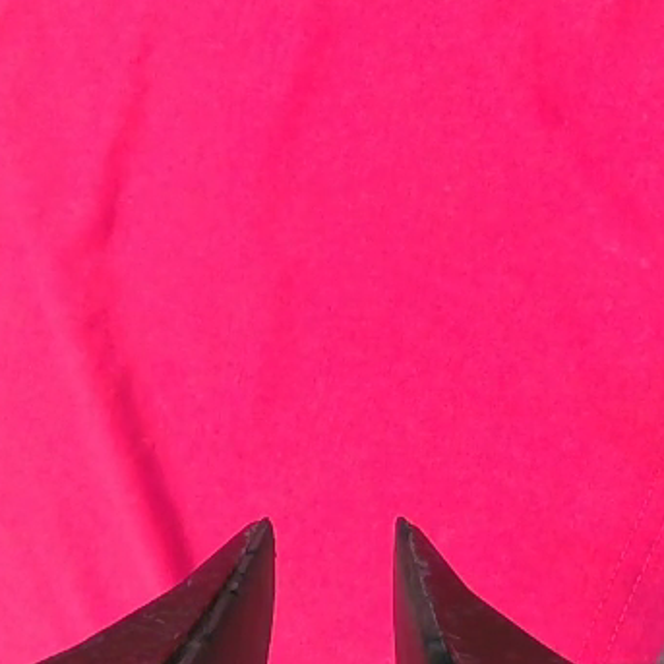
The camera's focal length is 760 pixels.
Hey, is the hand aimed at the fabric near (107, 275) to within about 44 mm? No.
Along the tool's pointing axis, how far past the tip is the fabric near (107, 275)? 5.3 in ahead.
